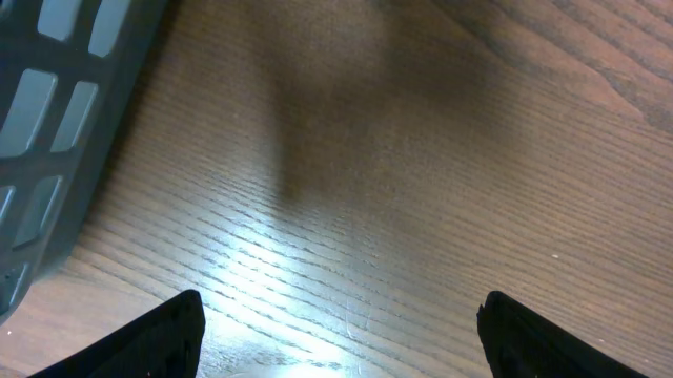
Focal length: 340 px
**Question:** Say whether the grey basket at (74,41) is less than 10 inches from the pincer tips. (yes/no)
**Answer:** Yes.

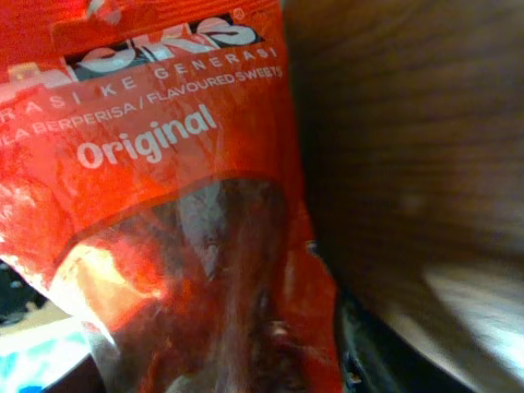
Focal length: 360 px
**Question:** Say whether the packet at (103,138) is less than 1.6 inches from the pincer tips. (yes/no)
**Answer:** No.

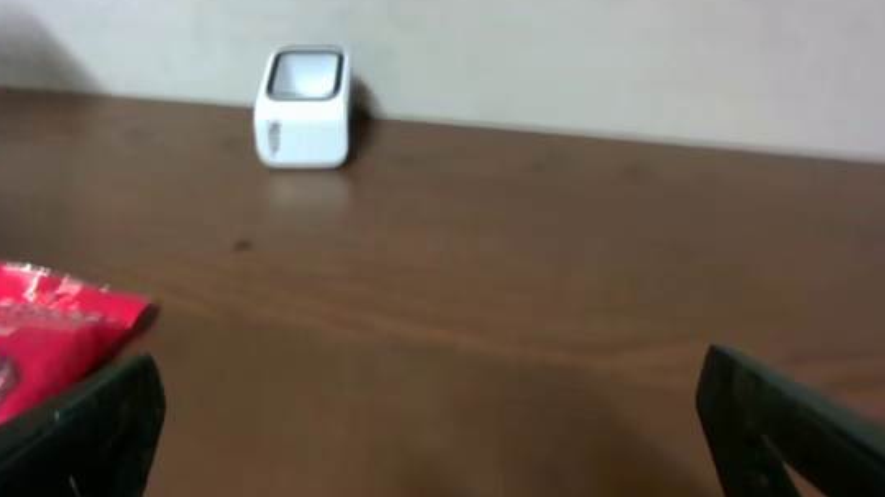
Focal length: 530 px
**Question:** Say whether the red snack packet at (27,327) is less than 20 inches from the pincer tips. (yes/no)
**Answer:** Yes.

